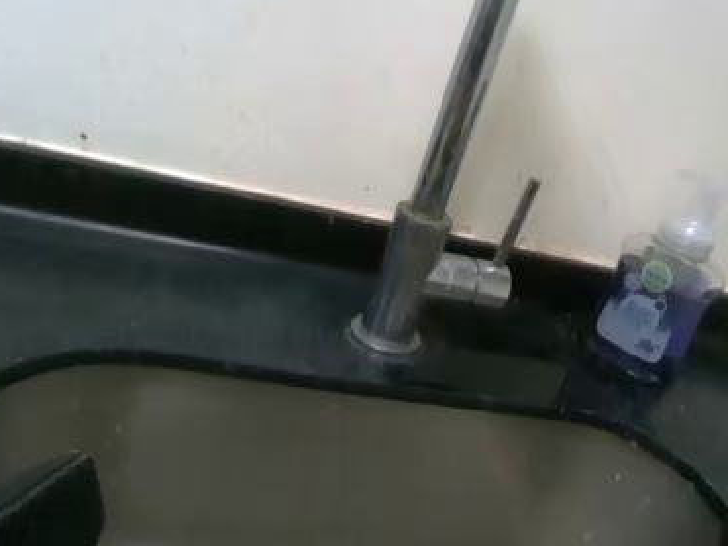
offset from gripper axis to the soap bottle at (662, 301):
right 18 cm, down 17 cm
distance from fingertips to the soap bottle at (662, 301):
42 cm
